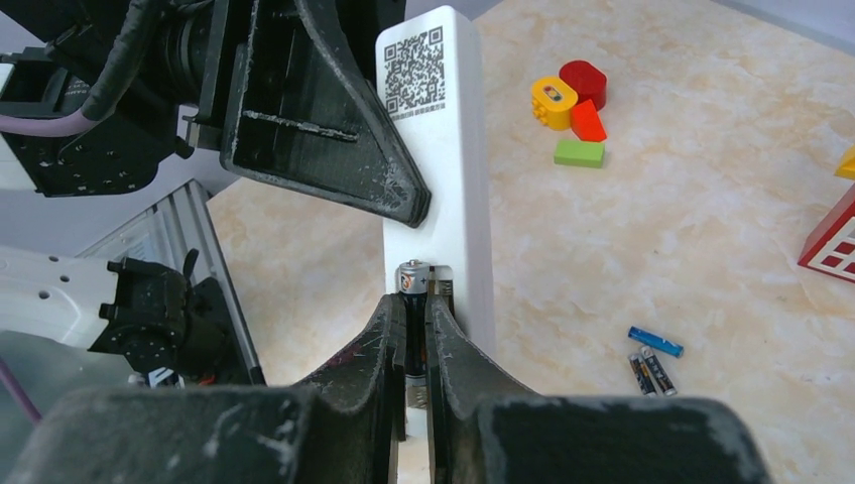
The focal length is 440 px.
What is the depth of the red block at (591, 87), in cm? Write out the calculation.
Physical size ≈ 6.6 cm
Edge pixels: (571, 61), (604, 104)
Apparent size = sqrt((604 - 571)^2 + (104 - 61)^2) = 54 px
Depth = focal length * physical size / apparent size = 440 * 6.6 / 54 = 53.8 cm
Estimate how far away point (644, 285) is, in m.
0.398
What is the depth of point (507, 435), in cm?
3.2
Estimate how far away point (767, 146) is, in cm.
42.9
